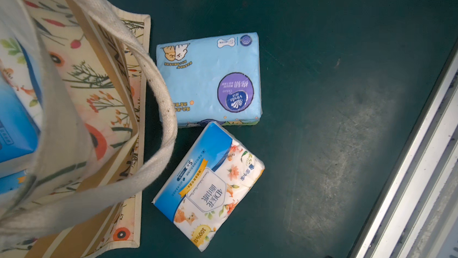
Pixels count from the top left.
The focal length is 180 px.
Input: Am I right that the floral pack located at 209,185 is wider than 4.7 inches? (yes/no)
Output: No
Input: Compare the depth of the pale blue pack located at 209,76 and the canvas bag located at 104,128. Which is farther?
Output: That's the pale blue pack.
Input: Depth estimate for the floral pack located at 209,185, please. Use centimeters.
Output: That's 21.9 centimeters.
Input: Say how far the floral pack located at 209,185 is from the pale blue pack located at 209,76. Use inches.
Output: About 5.0 inches, straight-line.
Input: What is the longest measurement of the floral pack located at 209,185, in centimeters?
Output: 12.4 centimeters or so.
